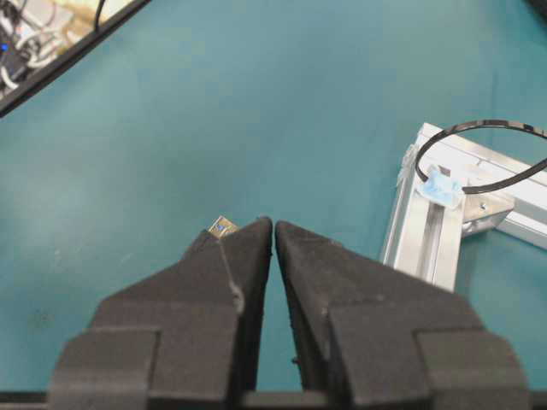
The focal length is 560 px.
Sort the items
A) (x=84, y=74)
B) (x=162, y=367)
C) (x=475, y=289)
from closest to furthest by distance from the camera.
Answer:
(x=162, y=367)
(x=475, y=289)
(x=84, y=74)

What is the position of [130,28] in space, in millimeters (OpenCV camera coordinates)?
(-89, -117, 353)

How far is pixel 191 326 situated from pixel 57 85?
0.271 metres

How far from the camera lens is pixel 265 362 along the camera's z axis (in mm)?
234

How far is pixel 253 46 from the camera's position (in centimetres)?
37.2

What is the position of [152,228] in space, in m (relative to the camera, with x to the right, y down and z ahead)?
(-0.056, 0.007, 0.264)

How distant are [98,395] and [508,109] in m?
0.391

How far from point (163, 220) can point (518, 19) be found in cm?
38.6

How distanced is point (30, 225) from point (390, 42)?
0.289m

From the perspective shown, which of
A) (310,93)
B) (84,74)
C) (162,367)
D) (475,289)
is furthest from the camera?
(310,93)

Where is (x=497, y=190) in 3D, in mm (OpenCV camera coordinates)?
(112, -11, 272)

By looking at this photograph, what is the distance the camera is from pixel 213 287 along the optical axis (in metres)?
0.087

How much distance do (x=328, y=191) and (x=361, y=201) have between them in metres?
0.019

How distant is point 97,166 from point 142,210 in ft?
0.114

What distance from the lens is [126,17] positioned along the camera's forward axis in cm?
36.3

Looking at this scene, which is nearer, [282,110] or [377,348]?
[377,348]

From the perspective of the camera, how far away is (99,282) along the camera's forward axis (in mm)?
240

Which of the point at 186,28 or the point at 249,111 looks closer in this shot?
the point at 249,111

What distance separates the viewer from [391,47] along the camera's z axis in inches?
16.11

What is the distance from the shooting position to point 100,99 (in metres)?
0.308

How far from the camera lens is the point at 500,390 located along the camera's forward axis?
6.6 centimetres

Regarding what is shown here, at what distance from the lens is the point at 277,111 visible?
13.23 inches
